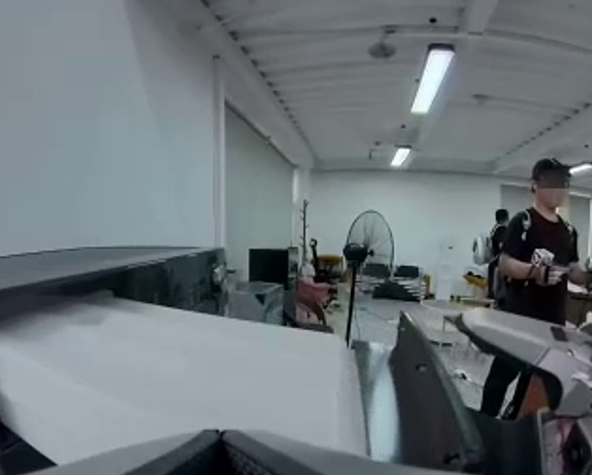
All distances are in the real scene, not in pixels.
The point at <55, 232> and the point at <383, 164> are 5.75 m apart.
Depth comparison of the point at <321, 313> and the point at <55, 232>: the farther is the point at <321, 313>.
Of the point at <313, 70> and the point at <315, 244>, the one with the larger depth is the point at <315, 244>.
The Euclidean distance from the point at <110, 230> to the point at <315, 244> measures 4.57 m.
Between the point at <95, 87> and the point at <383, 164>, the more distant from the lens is the point at <383, 164>.
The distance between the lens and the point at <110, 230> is 1.12 m.
